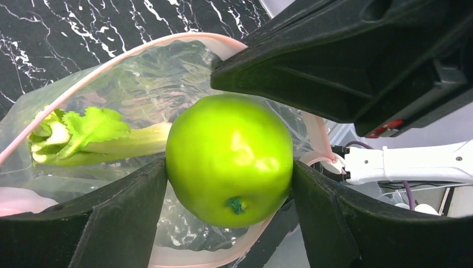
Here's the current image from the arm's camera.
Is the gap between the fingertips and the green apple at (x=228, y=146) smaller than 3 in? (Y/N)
Y
